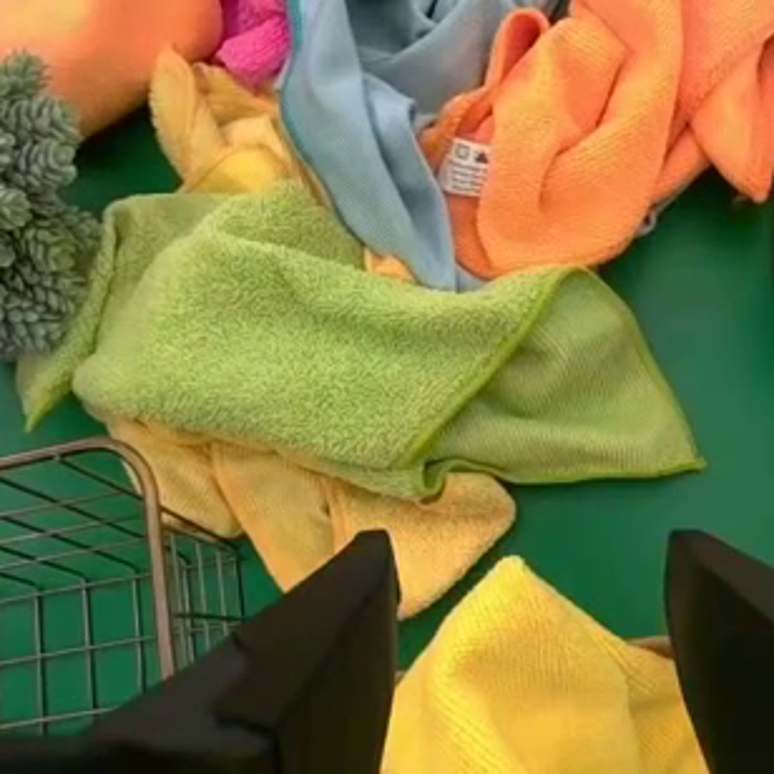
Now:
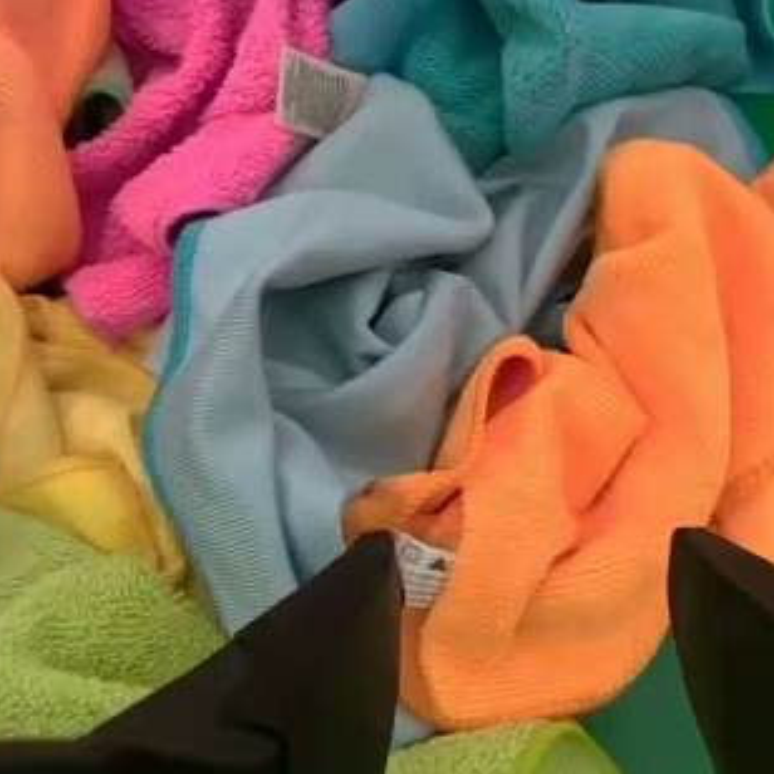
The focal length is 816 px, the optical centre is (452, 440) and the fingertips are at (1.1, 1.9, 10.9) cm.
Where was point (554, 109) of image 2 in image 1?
out of view
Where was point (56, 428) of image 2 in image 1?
[223, 142]
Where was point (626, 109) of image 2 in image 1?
out of view
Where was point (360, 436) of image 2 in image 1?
[422, 85]
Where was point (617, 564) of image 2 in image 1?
[607, 145]
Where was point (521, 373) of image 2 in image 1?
[530, 29]
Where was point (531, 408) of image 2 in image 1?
[539, 51]
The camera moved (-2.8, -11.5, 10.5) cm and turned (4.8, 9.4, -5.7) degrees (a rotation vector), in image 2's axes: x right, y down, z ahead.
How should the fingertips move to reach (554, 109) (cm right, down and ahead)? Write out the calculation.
Same point in image 1: out of view, so can't triangulate
Depth by eye ≈ 26.0 cm
Right of the camera = (x − centre x) × depth / focal length = (554 − 452) × 26.0 / 816 = 3.2 cm
Down from the camera = (y − centre y) × depth / focal length = (109 − 440) × 26.0 / 816 = -10.5 cm
From the fingertips = (right, down, depth) − fingertips = (3.2, -10.5, 26.0) − (1.1, 1.9, 10.9) = (2.1, -12.4, 15.1) cm
Would the fingertips close on that exact spot? no
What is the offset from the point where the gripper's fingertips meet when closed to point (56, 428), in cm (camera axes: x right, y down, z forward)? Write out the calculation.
Same point in image 1: (223, 142)
Lens distortion: small
Without the rotation = (223, 142) rotated by (-4.8, -9.4, 5.7) degrees = (109, 174)
Disparity in y = 174 − 428 = -254 px
Pixels from centre = 174 − 440 = -266 px
Depth = (focal length × move down − pixels from centre × move ahead) / disparity = (816 × (-11.5) − (-266) × 10.5) / (-254) = (-9384 − (-2793)) / (-254) = -6591 / (-254) = 25.9 cm
Right of the camera = (x − centre x) × depth / focal length = (56 − 452) × 25.9 / 816 = -12.6 cm
Down from the camera = (y − centre y) × depth / focal length = (428 − 440) × 25.9 / 816 = -0.4 cm
From the fingertips = (right, down, depth) − fingertips = (-12.6, -0.4, 25.9) − (1.1, 1.9, 10.9) = (-13.7, -2.3, 15.0) cm
Would the fingertips close on that exact spot? no
